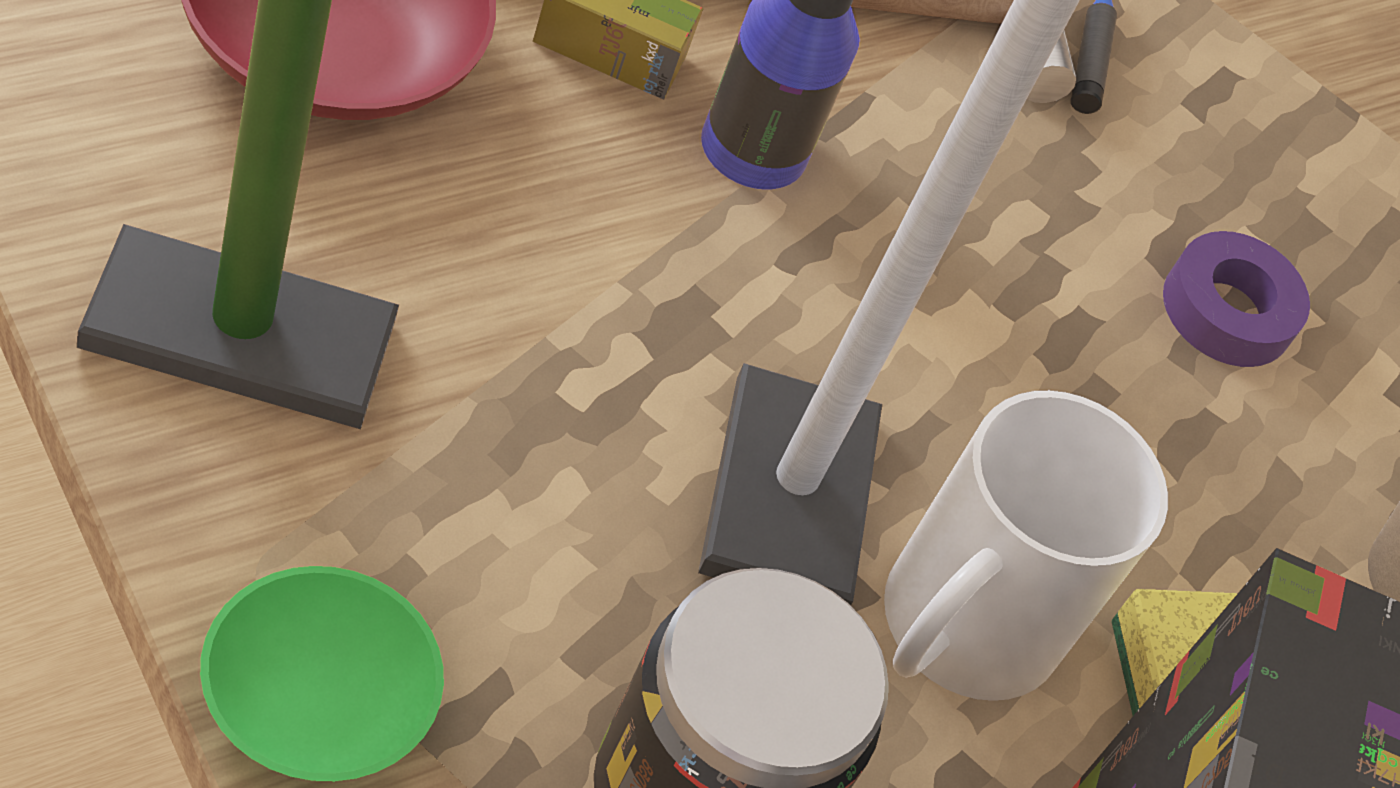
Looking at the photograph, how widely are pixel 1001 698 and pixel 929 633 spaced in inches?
3.59

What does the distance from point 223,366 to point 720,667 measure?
25.3 cm

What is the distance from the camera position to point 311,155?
1026 millimetres

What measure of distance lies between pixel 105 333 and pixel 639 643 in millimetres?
241

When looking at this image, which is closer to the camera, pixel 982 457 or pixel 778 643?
pixel 778 643

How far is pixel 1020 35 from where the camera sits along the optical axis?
2.483 ft

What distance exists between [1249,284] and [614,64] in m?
0.313

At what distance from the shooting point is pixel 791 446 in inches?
37.57

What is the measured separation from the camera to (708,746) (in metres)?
0.793

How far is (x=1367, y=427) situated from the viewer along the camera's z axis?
1.090 meters

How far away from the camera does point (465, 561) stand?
0.928m

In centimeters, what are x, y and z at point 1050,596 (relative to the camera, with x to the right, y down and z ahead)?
(13.1, 7.5, 88.7)

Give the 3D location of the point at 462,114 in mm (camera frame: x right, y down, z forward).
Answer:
(-106, -124, 1061)

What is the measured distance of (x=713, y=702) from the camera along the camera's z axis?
2.621 feet

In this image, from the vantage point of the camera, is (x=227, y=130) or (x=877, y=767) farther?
(x=227, y=130)

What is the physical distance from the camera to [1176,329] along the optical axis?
1095mm

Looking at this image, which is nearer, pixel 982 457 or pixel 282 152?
pixel 282 152
